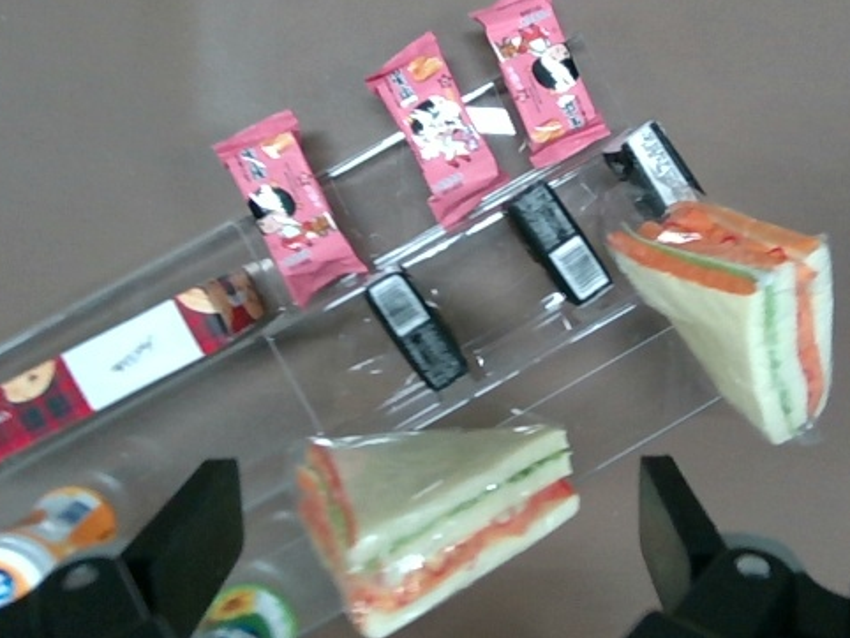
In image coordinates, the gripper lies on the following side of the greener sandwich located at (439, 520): right.
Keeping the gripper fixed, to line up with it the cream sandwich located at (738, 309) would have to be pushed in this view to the left.
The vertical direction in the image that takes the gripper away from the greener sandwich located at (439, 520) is up.
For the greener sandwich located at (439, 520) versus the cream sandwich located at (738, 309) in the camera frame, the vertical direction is down.
